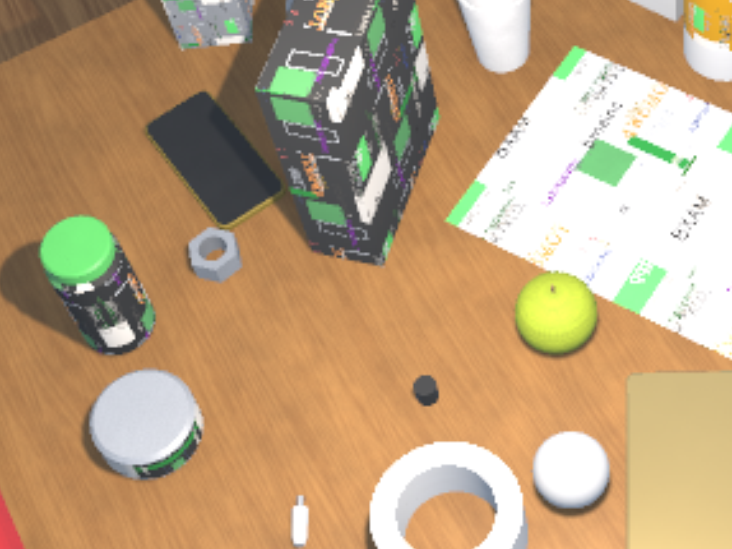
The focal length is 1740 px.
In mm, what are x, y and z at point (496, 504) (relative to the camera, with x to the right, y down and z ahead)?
(98, 173, 1300)

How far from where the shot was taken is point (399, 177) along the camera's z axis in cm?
144.8

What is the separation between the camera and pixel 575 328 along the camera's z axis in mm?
1341

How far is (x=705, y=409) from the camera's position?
1.323m

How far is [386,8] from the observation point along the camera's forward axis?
4.384ft

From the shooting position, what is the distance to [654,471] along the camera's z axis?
130.3cm

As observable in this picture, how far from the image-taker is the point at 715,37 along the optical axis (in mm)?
1453

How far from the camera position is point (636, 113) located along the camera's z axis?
149.5 centimetres

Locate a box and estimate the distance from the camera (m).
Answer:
(350, 95), 1.297 m

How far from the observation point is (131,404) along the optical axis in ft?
4.538
